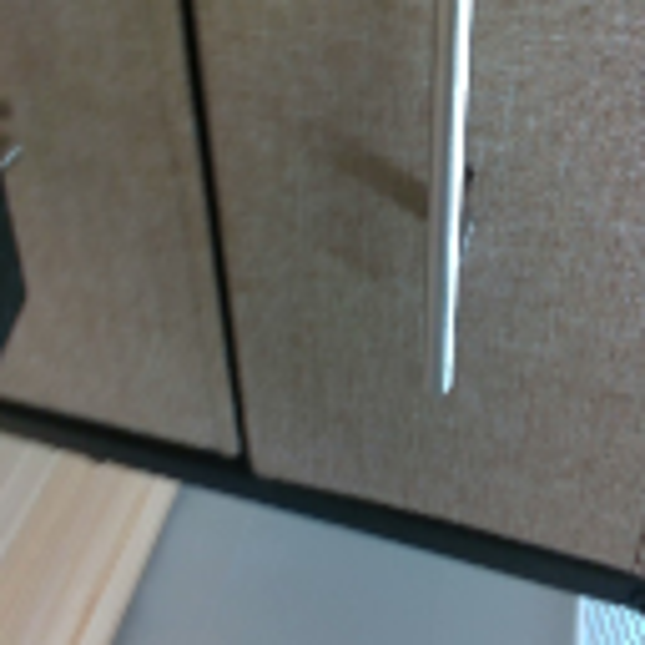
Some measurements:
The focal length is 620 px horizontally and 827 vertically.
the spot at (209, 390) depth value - 322 mm
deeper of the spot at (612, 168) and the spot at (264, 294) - The spot at (264, 294)
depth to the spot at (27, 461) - 507 mm
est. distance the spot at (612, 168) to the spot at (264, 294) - 146 mm
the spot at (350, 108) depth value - 235 mm
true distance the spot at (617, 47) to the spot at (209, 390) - 216 mm
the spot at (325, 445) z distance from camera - 309 mm
